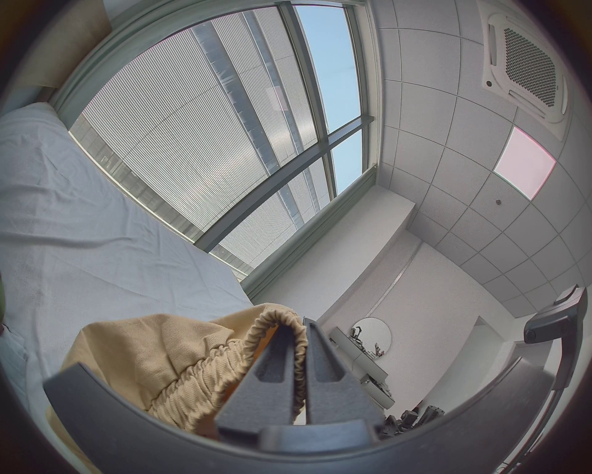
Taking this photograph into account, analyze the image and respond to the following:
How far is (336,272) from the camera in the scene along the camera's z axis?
2018mm

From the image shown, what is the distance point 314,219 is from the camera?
79.69 inches

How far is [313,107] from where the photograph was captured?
127.0 cm

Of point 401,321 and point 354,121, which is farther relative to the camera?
point 401,321

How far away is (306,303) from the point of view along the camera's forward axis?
75.23 inches

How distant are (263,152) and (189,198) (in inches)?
29.00

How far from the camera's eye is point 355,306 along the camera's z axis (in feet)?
7.810

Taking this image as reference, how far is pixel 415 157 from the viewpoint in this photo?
1.644m

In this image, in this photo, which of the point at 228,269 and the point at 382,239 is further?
the point at 382,239

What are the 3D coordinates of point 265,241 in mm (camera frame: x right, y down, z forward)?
(-342, 44, 1834)

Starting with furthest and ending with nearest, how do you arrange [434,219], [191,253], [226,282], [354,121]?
[434,219]
[354,121]
[226,282]
[191,253]

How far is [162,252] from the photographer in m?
0.692

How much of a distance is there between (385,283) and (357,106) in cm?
270.2

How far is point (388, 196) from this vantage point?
239.8cm

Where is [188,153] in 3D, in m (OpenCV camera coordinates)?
(-0.738, -0.578, 0.901)

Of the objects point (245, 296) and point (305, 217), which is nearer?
point (245, 296)

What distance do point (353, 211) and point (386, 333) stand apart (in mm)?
1985

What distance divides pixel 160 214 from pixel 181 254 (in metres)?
0.420

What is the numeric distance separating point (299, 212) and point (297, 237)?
31.1 cm

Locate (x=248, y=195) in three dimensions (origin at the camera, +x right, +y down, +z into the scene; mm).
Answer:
(-445, -399, 1450)

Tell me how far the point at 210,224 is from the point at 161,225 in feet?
1.602

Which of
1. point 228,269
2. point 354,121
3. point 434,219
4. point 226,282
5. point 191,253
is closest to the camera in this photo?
point 191,253

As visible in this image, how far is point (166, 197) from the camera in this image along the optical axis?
37.60 inches
